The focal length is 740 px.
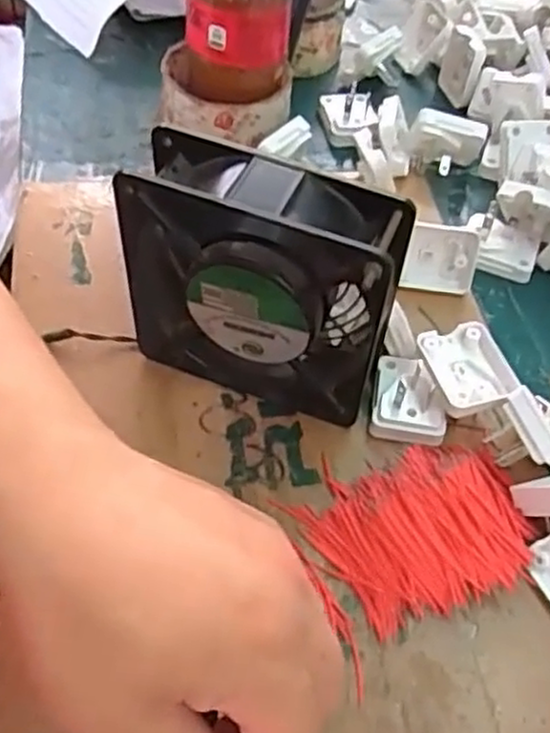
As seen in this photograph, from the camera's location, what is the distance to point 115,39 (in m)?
0.581

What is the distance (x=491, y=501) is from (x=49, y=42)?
1.536ft

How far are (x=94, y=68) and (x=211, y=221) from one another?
0.984ft

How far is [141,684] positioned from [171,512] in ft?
0.157

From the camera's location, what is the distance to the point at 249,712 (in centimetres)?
20.7

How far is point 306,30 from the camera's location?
21.25 inches

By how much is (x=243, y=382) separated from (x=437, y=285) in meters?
0.134

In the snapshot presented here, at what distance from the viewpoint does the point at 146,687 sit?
20.2 centimetres

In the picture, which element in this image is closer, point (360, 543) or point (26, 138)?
point (360, 543)

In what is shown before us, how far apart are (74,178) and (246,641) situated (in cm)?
35.0

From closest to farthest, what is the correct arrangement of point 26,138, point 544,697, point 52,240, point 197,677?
point 197,677
point 544,697
point 52,240
point 26,138

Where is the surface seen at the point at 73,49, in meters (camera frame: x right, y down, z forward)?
(-0.147, -0.233, 0.564)

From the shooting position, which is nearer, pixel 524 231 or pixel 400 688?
pixel 400 688

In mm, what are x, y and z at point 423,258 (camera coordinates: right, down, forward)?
(88, -63, 431)

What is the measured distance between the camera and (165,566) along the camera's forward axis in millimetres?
206

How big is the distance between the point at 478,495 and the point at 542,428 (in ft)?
0.149

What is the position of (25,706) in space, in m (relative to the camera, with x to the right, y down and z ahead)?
(-0.095, 0.131, 0.287)

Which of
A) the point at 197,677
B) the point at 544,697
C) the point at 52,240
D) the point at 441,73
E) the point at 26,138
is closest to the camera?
the point at 197,677

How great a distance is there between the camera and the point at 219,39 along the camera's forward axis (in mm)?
434

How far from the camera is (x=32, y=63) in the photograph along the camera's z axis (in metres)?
0.554

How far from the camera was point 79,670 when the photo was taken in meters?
0.202

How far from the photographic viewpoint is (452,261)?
424 millimetres

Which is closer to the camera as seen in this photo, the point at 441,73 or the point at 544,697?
the point at 544,697
